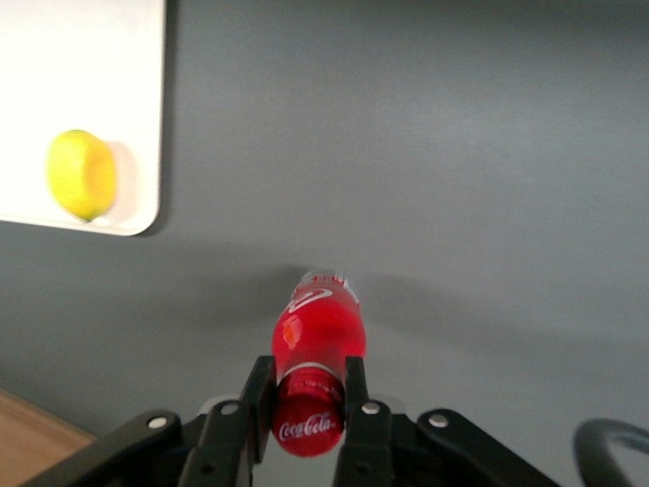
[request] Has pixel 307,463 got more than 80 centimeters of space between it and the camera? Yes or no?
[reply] No.
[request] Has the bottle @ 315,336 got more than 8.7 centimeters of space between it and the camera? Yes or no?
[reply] Yes.
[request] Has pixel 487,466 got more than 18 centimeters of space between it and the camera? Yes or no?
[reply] No.
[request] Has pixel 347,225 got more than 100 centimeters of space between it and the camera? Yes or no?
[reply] No.
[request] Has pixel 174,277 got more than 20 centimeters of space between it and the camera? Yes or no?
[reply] Yes.
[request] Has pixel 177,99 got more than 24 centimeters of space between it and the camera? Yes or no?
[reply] Yes.
